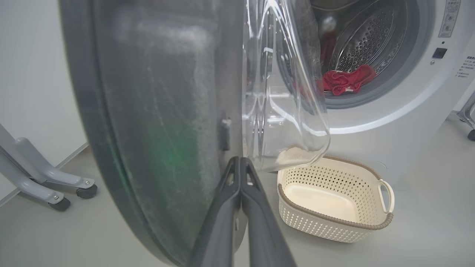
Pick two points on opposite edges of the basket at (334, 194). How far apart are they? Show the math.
Physical span ≈ 23.1 cm
Opposite edges: (326, 238), (342, 158)
Span in pixels = √((342 - 326)² + (238 - 158)²) = 82 px
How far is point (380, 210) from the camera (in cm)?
44.4
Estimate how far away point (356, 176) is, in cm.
54.7
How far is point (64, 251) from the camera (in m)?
0.460
